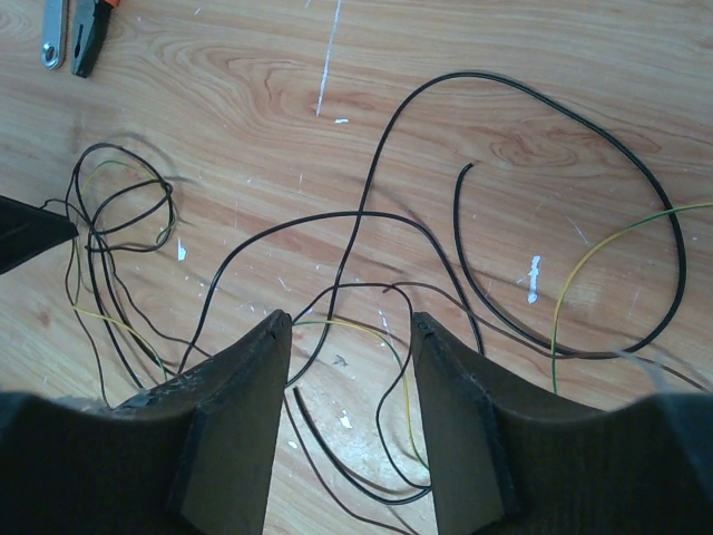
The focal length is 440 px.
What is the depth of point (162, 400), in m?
0.074
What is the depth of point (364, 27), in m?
0.284
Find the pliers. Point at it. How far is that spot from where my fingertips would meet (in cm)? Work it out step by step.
Where the fingertips would meet: pixel (334, 321), depth ≈ 14.9 cm
Pliers: pixel (95, 22), depth ≈ 36.7 cm
Ahead = object depth − fingertip depth = 36.7 − 14.9 = 21.8 cm
Right of the fingertips ≈ -21.5 cm
Down from the fingertips ≈ -22.6 cm
Total distance = √(ahead² + right² + down²) = √(21.8² + (-21.5)² + (-22.6)²) = 38.1 cm
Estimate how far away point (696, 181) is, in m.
0.211
